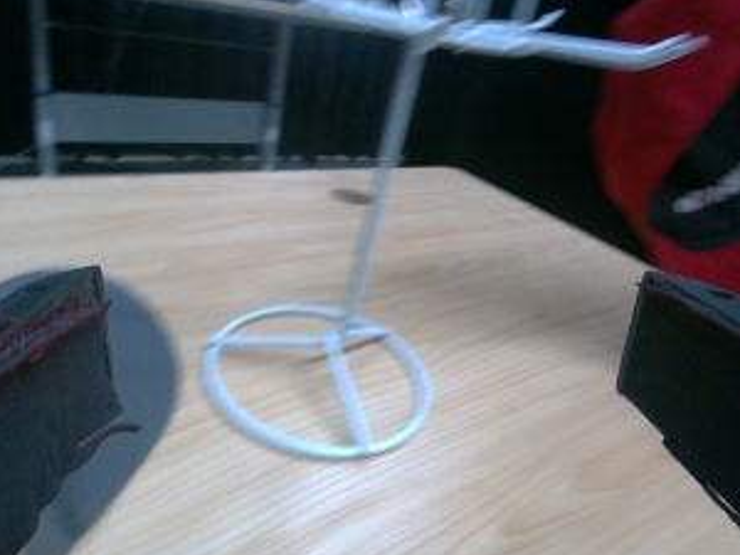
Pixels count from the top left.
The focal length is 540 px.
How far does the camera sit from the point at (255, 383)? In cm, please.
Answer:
30.9
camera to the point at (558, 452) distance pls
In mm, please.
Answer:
322
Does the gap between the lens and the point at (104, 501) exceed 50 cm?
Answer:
no
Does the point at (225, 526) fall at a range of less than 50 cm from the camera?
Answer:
yes
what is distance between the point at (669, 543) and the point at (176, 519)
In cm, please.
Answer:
24.1
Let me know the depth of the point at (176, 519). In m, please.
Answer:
0.223
